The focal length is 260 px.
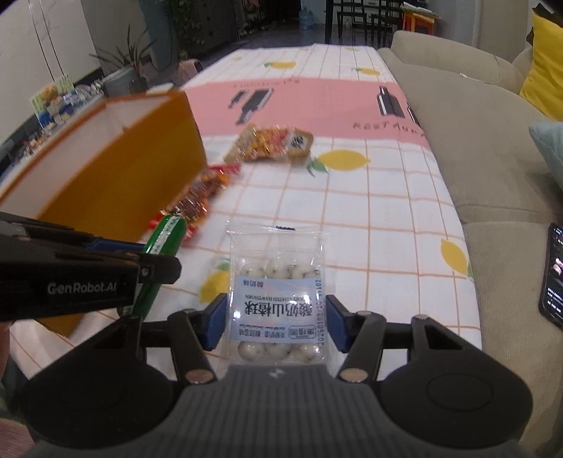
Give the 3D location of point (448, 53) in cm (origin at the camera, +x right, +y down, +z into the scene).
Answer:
(62.9, -67.7, 62.6)

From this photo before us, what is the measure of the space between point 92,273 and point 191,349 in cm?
4.4

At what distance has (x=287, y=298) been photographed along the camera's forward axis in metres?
0.131

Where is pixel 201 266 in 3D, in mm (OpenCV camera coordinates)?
(-72, 27, 244)

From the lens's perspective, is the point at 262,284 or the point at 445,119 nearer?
the point at 262,284

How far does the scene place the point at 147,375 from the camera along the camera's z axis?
53 millimetres

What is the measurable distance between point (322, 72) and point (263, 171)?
1.395 feet

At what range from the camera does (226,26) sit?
269.6 cm

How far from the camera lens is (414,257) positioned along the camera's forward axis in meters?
0.221

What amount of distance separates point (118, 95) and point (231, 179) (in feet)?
5.449

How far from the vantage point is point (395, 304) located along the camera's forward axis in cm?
19.7

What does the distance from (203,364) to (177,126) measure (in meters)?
0.281

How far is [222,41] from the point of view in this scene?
8.941 ft

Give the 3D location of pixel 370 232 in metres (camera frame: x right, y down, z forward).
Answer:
(0.091, -0.006, 0.245)

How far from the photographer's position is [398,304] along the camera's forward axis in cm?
19.6

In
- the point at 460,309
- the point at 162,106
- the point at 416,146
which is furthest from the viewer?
the point at 416,146

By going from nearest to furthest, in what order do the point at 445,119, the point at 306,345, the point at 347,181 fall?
the point at 306,345, the point at 347,181, the point at 445,119

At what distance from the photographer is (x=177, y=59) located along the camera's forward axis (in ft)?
7.830

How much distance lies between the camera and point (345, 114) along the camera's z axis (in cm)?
39.7

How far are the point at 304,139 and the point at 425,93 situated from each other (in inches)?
14.95

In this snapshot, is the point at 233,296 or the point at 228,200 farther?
the point at 228,200

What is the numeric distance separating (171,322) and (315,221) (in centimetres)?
19.9

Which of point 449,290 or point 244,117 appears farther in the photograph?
point 244,117
